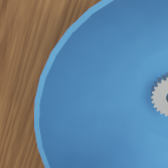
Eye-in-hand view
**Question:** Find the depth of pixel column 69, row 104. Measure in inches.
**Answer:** I'd say 8.2 inches.

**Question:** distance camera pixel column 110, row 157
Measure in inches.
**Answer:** About 9.1 inches from the camera.

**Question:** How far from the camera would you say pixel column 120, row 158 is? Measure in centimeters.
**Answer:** 23.5 centimeters.

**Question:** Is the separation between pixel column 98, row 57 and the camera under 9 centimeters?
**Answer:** no

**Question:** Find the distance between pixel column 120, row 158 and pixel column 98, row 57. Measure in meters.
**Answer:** Close to 0.079 meters.

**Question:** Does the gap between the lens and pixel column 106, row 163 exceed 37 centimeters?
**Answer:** no

